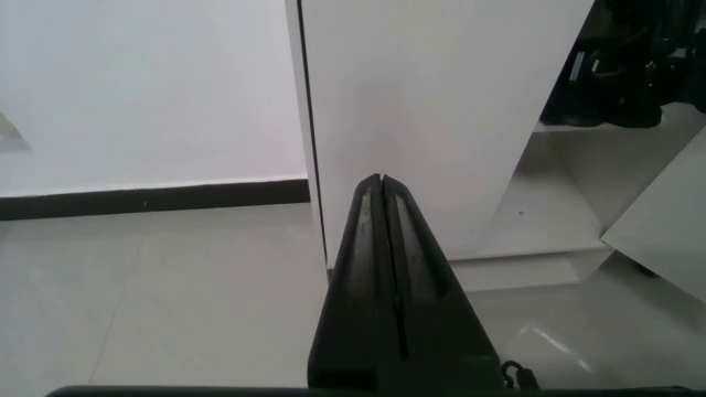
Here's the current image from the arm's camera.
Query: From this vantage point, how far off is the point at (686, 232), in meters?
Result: Somewhere near 0.418 metres.
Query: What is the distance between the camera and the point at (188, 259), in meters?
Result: Depth: 0.641 metres.
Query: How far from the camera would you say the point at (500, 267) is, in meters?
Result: Its depth is about 0.616 metres.
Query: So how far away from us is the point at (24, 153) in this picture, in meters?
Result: I'd say 0.592 metres.
